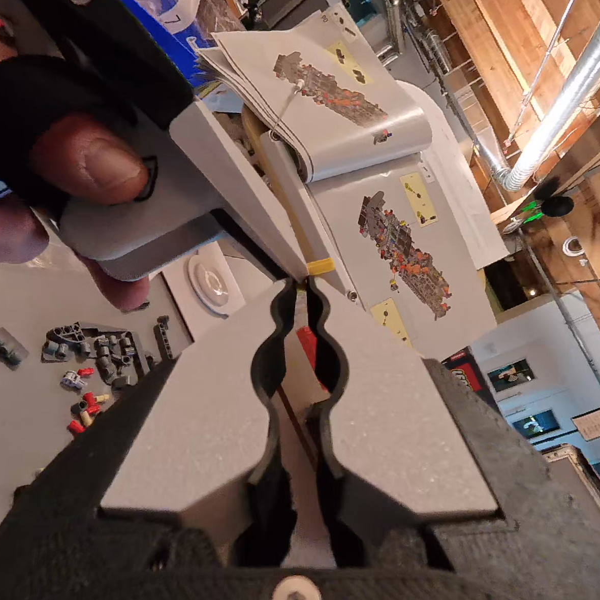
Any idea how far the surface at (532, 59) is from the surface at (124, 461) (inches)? Best guess: 253.8 in.
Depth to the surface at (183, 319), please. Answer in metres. Roughly 0.457 m from the viewpoint.
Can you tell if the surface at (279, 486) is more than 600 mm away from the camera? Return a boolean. False
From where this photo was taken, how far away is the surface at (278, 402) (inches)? About 22.5 in from the camera.
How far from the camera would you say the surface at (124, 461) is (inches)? It's roughly 2.7 in from the lens.
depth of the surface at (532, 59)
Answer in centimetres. About 508.1 cm from the camera.
